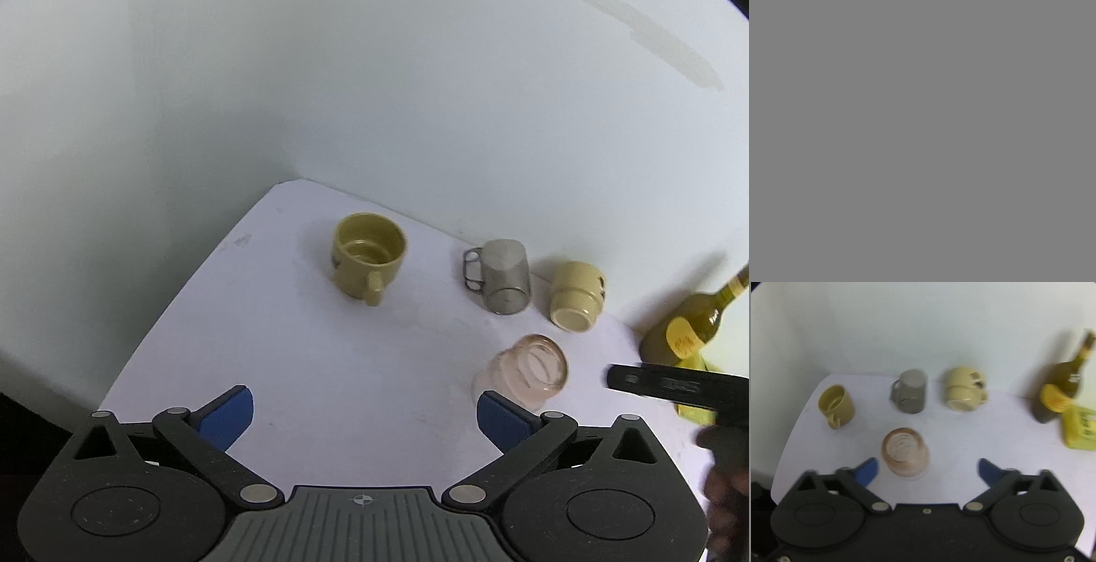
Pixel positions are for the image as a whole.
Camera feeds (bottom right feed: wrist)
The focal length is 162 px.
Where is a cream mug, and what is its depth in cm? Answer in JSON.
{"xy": [964, 392], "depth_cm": 31.6}
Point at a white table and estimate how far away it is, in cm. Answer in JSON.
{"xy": [967, 437], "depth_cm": 33.5}
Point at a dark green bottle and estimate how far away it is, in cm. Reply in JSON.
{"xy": [1061, 383], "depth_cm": 23.8}
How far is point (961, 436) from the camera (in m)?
0.337
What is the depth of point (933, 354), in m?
0.369
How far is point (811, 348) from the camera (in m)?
0.393
